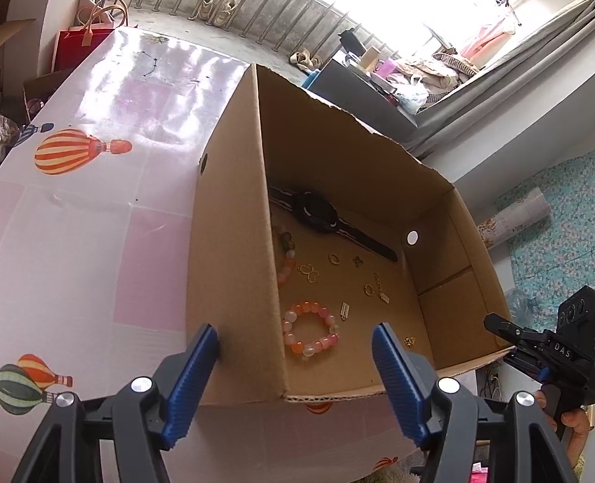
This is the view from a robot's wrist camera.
> Check: the surface at (167, 420) nearer than 10 cm to camera? Return a boolean.
true
> depth from camera for the surface at (366, 171)
(in centimeters)
29.9 cm
> What is the depth value of the surface at (451, 230) in centimeters?
32.8 cm
> Could you work out the distance between the surface at (200, 213) and the surface at (167, 420) in centimeters?
15.8 cm
